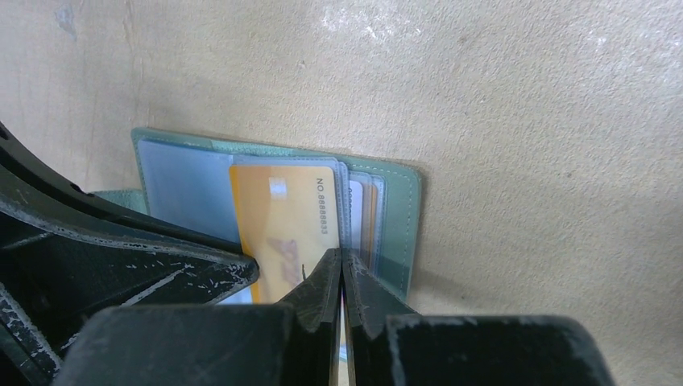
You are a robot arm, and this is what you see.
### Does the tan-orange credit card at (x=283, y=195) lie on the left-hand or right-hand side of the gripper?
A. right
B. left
B.

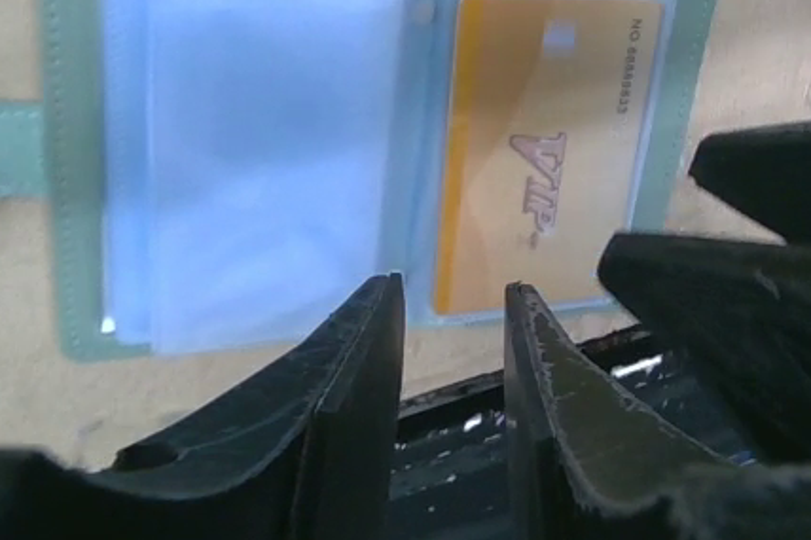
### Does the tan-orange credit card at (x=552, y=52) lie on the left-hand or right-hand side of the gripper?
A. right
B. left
A.

